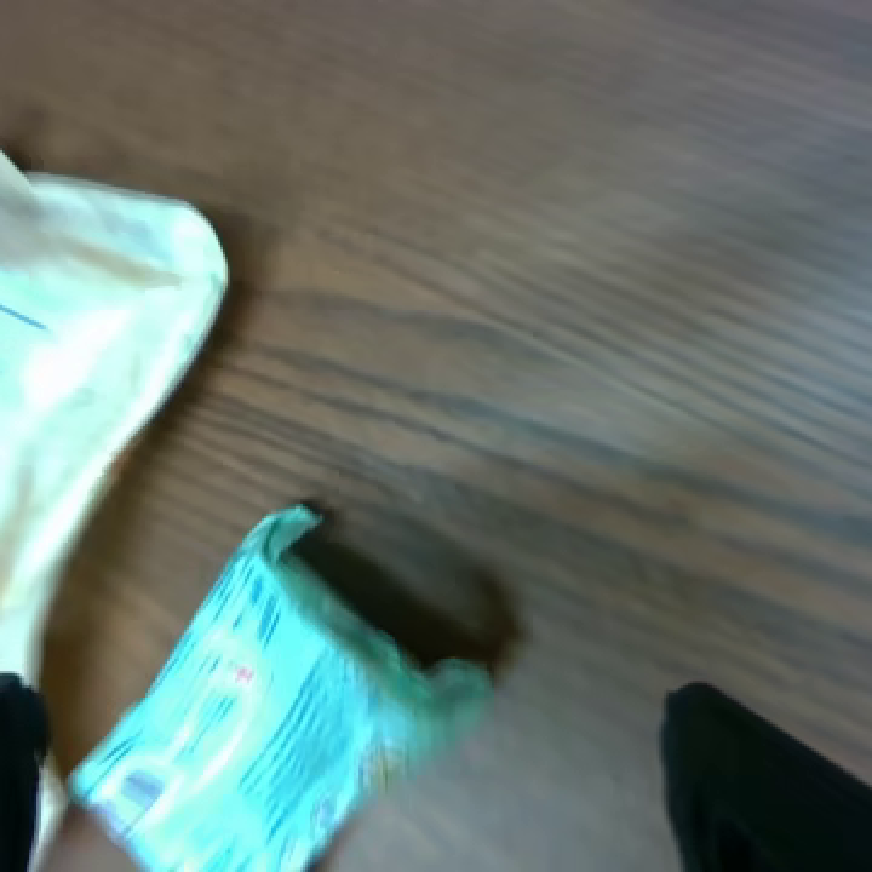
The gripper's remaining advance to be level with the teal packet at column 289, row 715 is 0.075m.
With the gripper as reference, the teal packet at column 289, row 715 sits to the left.
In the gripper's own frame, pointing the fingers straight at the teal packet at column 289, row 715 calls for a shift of 0.020m to the left and 0.072m down.
